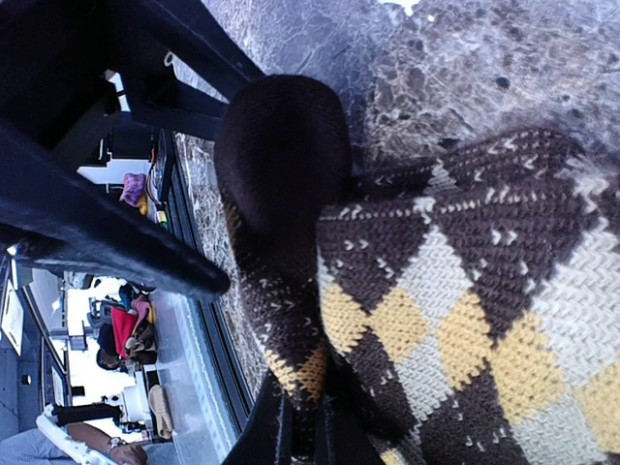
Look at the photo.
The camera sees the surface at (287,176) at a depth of 7.7 centimeters.
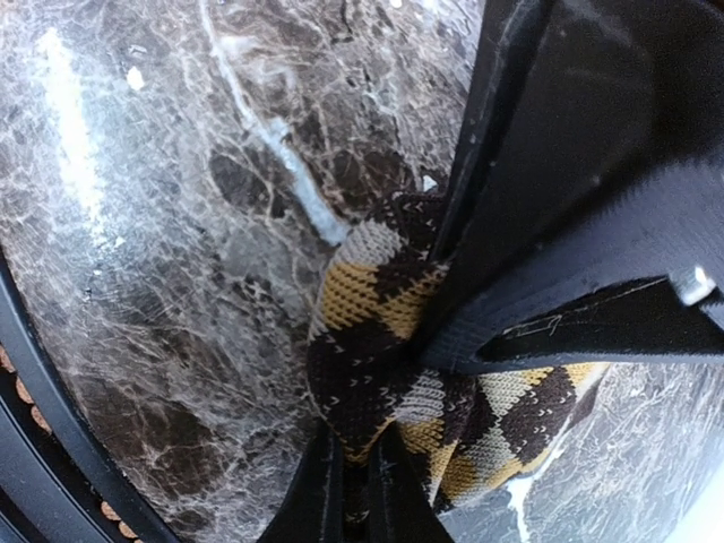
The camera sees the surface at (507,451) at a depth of 9.4 centimeters.
